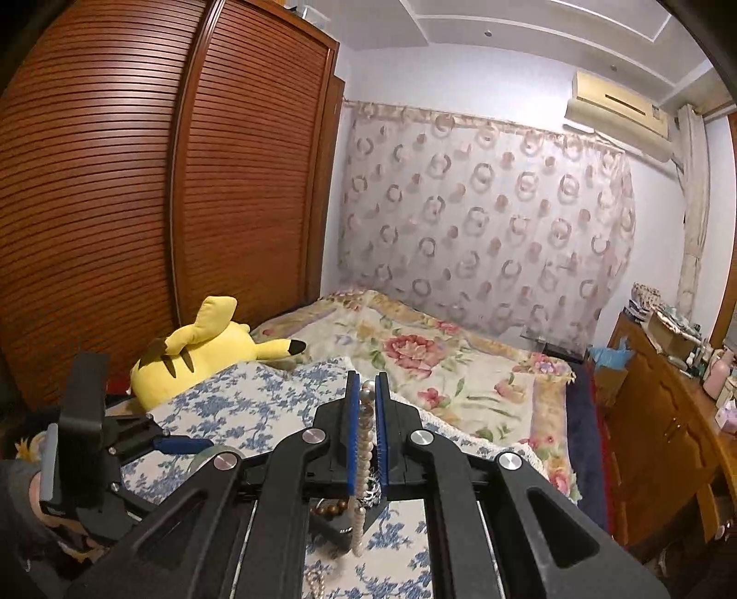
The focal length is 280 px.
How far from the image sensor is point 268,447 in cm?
36.6

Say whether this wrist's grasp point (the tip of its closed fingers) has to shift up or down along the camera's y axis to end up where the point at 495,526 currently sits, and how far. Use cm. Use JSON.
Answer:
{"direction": "down", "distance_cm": 1.9}

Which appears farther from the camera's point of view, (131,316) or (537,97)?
(537,97)

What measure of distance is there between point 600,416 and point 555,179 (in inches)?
59.36

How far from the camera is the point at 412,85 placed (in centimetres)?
169.1

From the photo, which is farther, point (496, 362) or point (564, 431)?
point (496, 362)

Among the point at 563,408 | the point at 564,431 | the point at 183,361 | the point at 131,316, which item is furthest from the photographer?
the point at 563,408

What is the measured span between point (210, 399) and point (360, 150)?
85.76 inches

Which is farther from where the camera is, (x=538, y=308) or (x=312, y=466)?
(x=538, y=308)

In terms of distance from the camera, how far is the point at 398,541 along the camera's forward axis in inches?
10.07

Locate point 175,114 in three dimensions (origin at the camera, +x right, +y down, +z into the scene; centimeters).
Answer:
(-59.9, -61.7, 57.3)

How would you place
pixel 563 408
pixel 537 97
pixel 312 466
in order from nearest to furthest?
pixel 312 466, pixel 563 408, pixel 537 97

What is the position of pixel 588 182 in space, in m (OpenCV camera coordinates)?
(1.515, -0.877, 1.349)

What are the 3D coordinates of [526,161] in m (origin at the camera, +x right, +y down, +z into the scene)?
(1.103, -1.034, 1.534)

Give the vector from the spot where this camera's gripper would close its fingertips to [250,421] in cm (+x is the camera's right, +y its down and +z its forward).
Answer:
(-18.8, 14.2, 27.8)

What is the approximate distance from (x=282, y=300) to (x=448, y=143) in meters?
1.584

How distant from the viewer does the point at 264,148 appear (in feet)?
3.070

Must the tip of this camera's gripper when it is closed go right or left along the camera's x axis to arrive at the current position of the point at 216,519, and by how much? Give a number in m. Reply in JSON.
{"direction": "left", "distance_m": 0.035}

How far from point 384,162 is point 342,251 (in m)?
0.835

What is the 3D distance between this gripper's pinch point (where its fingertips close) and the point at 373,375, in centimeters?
89.8

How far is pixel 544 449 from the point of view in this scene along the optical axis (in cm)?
69.7

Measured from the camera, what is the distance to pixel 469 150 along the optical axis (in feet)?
5.559

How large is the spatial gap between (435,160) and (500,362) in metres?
1.487

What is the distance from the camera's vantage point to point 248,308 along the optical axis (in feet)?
3.796

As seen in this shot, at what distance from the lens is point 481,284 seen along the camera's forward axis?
6.447 feet

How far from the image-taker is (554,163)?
4.712 ft

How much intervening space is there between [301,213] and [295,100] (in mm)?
552
